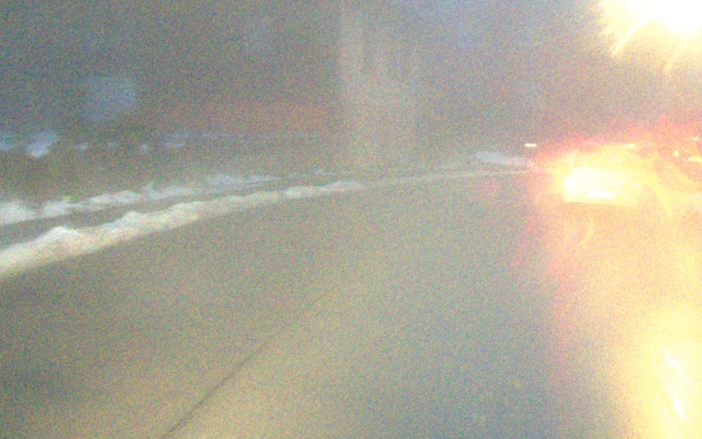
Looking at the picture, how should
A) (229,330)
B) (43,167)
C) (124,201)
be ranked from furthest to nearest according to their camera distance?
1. (124,201)
2. (43,167)
3. (229,330)

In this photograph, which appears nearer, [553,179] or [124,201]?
[124,201]

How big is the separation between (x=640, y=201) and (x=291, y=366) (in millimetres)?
14935

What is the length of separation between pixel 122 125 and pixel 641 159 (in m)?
9.64

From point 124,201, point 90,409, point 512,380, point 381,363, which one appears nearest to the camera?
point 90,409

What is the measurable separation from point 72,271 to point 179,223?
4530mm

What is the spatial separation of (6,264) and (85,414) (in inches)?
218

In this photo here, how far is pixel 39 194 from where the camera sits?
17.1m

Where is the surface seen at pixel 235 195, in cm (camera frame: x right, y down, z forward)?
(-185, -37, 1997)

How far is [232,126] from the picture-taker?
3328 cm

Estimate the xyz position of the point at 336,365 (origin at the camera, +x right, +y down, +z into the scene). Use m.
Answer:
(-0.08, 0.89, 7.92)

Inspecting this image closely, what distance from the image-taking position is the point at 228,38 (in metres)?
33.2

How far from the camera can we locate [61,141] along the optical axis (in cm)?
1835

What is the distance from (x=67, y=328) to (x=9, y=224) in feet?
24.0

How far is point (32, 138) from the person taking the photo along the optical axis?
20198mm

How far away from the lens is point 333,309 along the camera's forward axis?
33.2 feet

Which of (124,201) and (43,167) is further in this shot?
(124,201)

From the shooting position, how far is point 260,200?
20337 mm

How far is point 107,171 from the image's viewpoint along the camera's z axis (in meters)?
19.4

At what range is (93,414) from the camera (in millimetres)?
6263

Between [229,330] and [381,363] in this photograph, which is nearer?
[381,363]

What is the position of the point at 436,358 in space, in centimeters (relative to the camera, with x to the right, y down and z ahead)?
(56, 86, 791)

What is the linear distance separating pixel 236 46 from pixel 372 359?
2594cm
